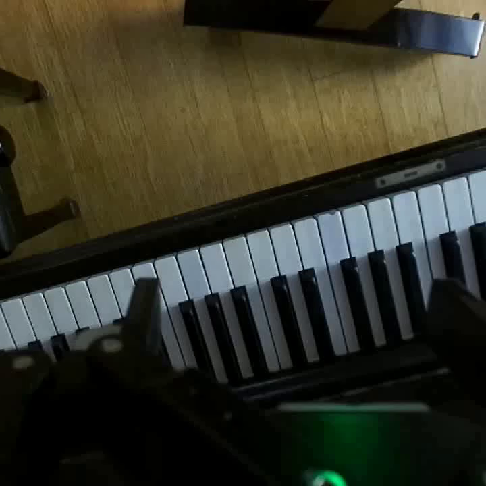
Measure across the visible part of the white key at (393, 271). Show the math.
Real span ≈ 14.1 cm
Edges: (377, 199), (408, 339)
Apparent span = √((408 - 377)² + (339 - 199)²) = 143 px
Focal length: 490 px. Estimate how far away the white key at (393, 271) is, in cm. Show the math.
Depth = focal length × real span / apparent span = 490 × 14.1 / 143 = 48.3 cm
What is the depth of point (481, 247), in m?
0.463
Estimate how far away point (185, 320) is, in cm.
49.0
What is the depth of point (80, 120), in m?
1.182
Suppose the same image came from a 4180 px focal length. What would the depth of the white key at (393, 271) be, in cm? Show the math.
Depth = focal length × real span / apparent span = 4180 × 14.1 / 143 = 412.2 cm
